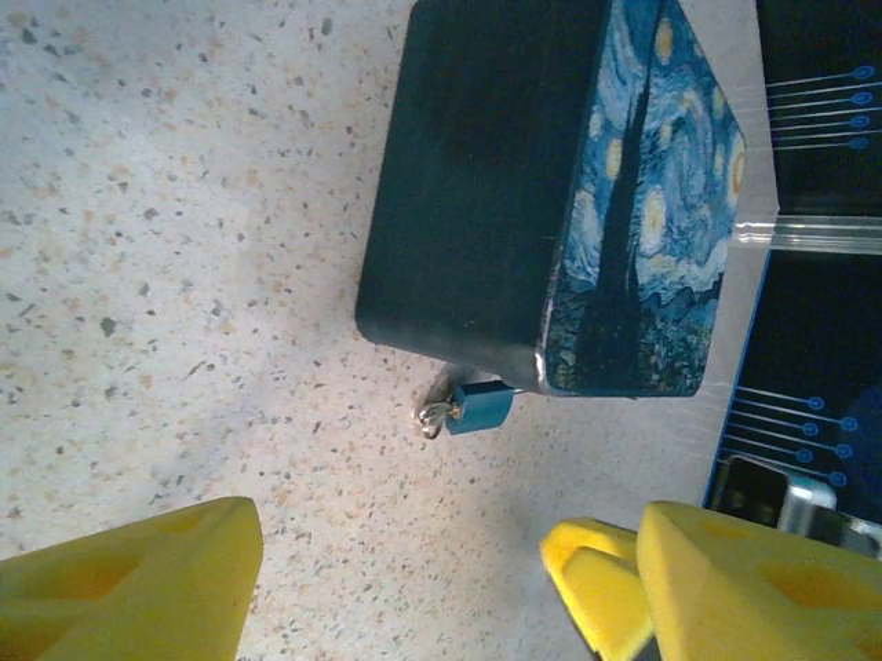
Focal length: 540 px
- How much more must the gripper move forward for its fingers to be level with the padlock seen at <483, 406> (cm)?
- 12.1 cm or so.
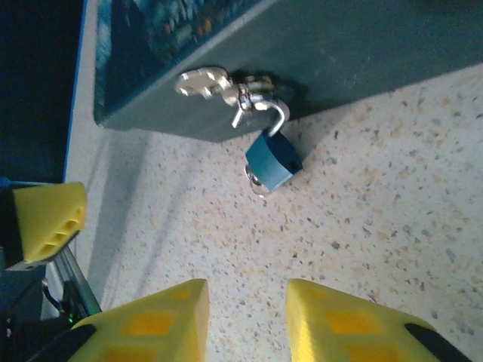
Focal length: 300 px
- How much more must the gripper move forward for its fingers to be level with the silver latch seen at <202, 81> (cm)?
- 3.1 cm or so.
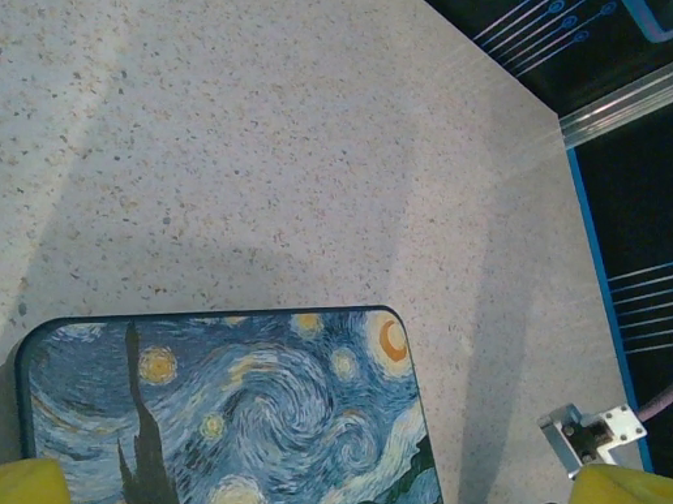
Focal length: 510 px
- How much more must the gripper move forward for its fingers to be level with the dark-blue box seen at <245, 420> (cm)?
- 7.2 cm or so.
